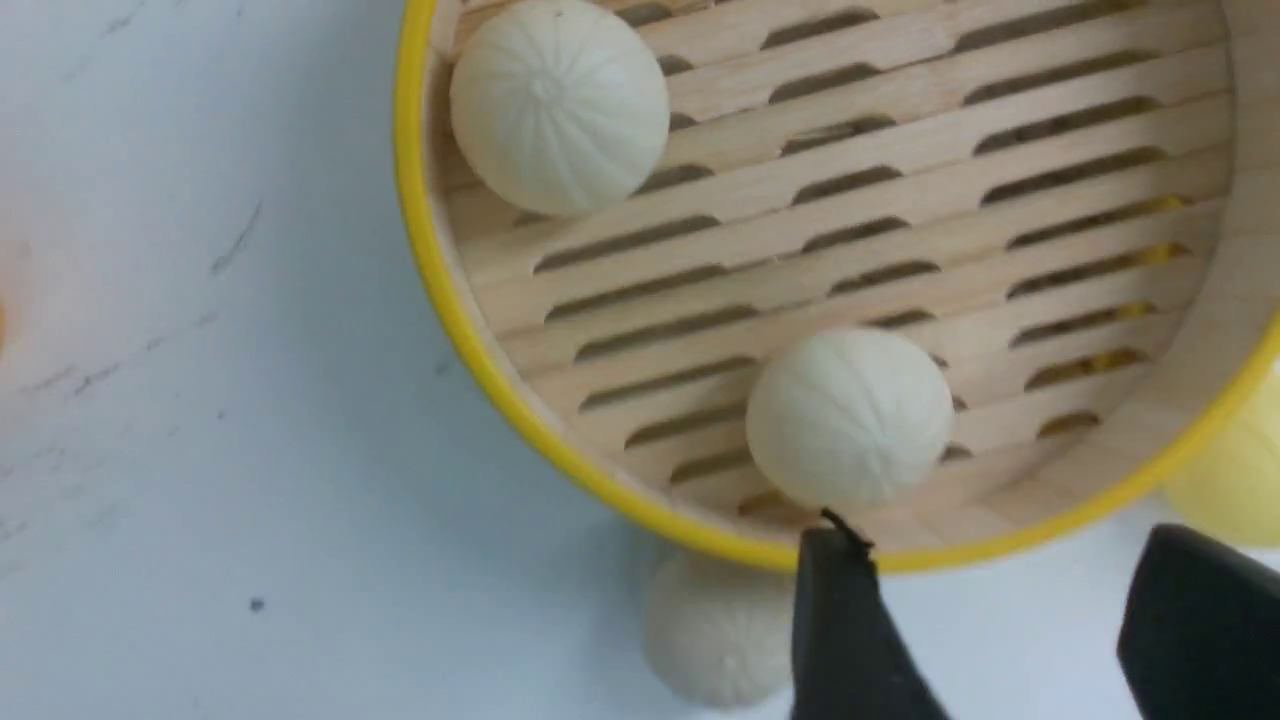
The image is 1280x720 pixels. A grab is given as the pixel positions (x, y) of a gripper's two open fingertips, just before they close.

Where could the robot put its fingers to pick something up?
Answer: [[671, 388], [999, 384]]

